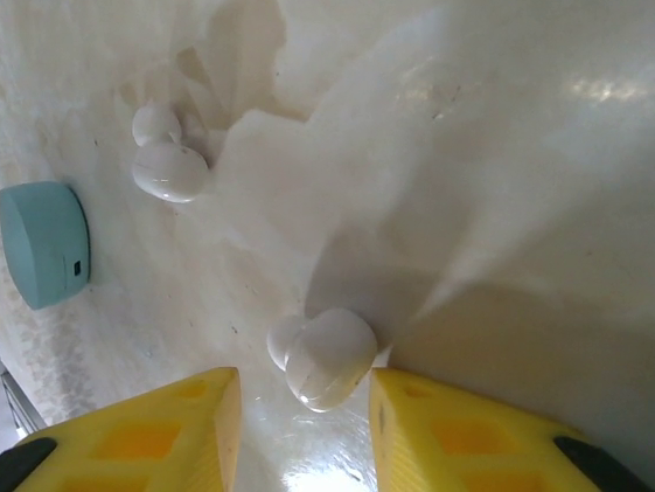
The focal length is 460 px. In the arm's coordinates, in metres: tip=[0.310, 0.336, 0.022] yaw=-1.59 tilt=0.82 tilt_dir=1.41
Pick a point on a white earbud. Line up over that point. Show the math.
White earbud: pixel (332, 358)
Spot straight below the gripper: (305, 390)
Offset right in the picture ≈ 0.007 m
Offset up in the picture ≈ 0.011 m
Picture right, in the arm's axes = (cos(yaw), sin(yaw)) = (cos(-1.59), sin(-1.59)) = (-0.019, -1.000)
Picture up, in the arm's axes = (-sin(yaw), cos(yaw)) = (1.000, -0.019)
Move = offset right × picture right + offset up × picture up = 0.007 × (-0.019, -1.000) + 0.011 × (1.000, -0.019) = (0.011, -0.007) m
Target = tip + move = (0.310, 0.336) + (0.011, -0.007) = (0.321, 0.329) m
Distance to move = √(0.011² + (-0.007)²) = 0.013 m
Already lined up (within 0.02 m)? 0.013 < 0.02, so yes
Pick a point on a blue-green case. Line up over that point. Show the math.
Blue-green case: pixel (47, 244)
Spot straight below the gripper: (305, 390)
Offset right in the picture ≈ -0.136 m
Offset up in the picture ≈ -0.008 m (measured parallel to the ground, though from here the point appears above the landing spot)
Picture right, in the arm's axes = (cos(yaw), sin(yaw)) = (cos(-1.59), sin(-1.59)) = (-0.019, -1.000)
Picture up, in the arm's axes = (-sin(yaw), cos(yaw)) = (1.000, -0.019)
Move = offset right × picture right + offset up × picture up = -0.136 × (-0.019, -1.000) + (-0.008) × (1.000, -0.019) = (-0.005, 0.136) m
Target = tip + move = (0.310, 0.336) + (-0.005, 0.136) = (0.305, 0.472) m
Distance to move = √((-0.005)² + 0.136²) = 0.136 m
Already lined up (within 0.02 m)? 0.136 ≥ 0.02, so no
